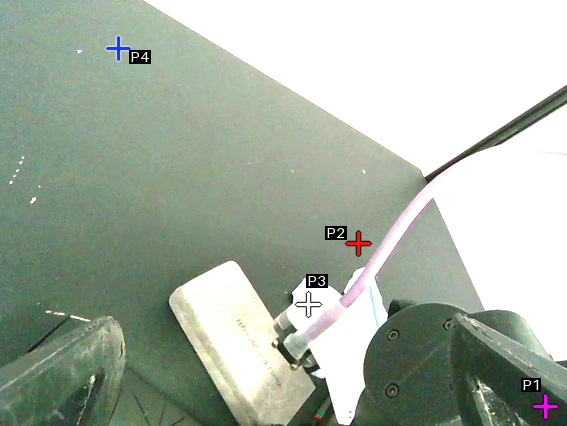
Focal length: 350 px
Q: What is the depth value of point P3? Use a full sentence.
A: Seen from the camera, point P3 lies at a depth of 23.5 cm.
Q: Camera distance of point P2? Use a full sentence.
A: Point P2 has a depth from the camera of 55.2 cm.
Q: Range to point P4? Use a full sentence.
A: Point P4 is at a depth of 42.2 cm.
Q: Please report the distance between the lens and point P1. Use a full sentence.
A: Point P1 is at a depth of 6.0 cm.
